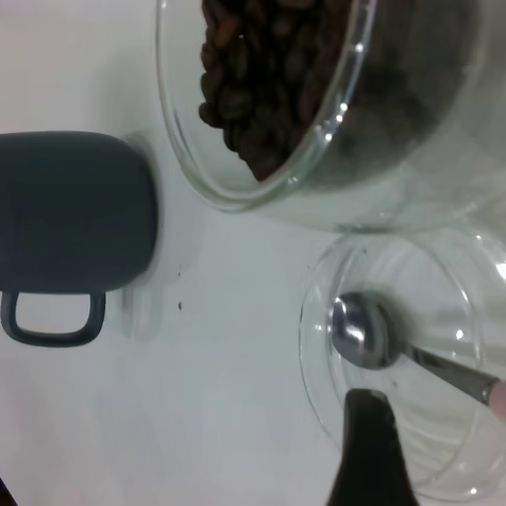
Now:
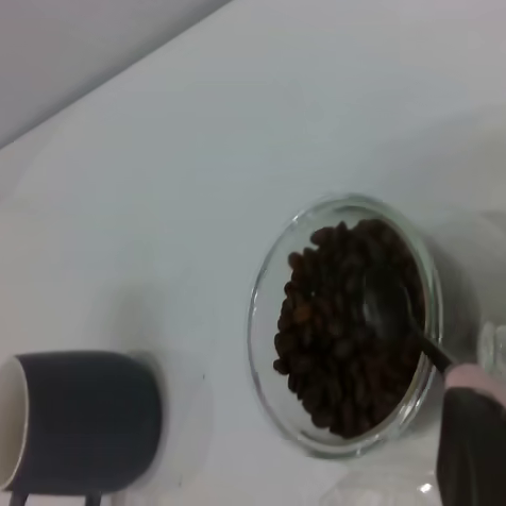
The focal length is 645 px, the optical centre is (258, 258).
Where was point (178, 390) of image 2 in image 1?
[170, 172]
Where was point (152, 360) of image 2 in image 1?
[144, 142]
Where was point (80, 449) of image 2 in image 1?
[59, 239]
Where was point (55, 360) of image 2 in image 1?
[21, 143]
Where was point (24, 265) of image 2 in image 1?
[27, 64]
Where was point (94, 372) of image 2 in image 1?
[69, 155]
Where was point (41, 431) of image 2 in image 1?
[8, 219]
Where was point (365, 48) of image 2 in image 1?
out of view
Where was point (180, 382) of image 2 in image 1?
[171, 162]
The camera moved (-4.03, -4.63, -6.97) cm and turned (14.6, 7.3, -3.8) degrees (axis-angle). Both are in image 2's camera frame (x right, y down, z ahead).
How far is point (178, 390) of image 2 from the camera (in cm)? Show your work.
Match in image 1: (170, 172)
Lens distortion: small
With the camera's turn undone = (170, 172) rotated by (-14.6, -7.3, 3.8) degrees = (85, 329)
Shift in x = 85 - 178 = -93 px
Pixels from centre = 85 - 258 = -173 px
Depth = (focal length × move right - pixels from centre × move ahead) / shift = (645 × (-4.03) - (-173) × (-6.97)) / (-93) = (-2599.35 - 1205.81) / (-93) = -3805.16 / (-93) = 40.9 cm
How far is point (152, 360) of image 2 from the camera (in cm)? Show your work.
Match in image 1: (144, 142)
Lens distortion: small
With the camera's turn undone = (144, 142) rotated by (-14.6, -7.3, 3.8) degrees = (61, 297)
Shift in x = 61 - 152 = -91 px
Pixels from centre = 61 - 258 = -197 px
Depth = (focal length × move right - pixels from centre × move ahead) / shift = (645 × (-4.03) - (-197) × (-6.97)) / (-91) = (-2599.35 - 1373.09) / (-91) = -3972.44 / (-91) = 43.7 cm
